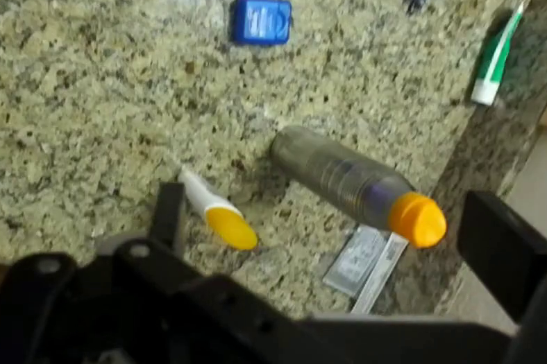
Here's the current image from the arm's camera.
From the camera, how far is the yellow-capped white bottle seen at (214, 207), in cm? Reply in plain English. The z-distance from the camera to the yellow-capped white bottle seen at (214, 207) is 40.1 cm.
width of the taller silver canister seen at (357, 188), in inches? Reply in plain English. The span of the taller silver canister seen at (357, 188) from edge to edge is 1.9 in.
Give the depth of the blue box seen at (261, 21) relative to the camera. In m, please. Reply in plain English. Along the camera's viewing axis, the blue box seen at (261, 21) is 0.451 m out.
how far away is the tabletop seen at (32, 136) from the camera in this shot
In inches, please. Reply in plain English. The z-distance from the camera to the tabletop seen at (32, 136) is 16.6 in.
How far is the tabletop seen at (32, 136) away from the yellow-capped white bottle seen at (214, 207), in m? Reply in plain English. Between the tabletop seen at (32, 136) and the yellow-capped white bottle seen at (214, 207), the distance is 0.163 m.
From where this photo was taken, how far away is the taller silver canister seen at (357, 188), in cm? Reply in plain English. The taller silver canister seen at (357, 188) is at a depth of 39.0 cm.
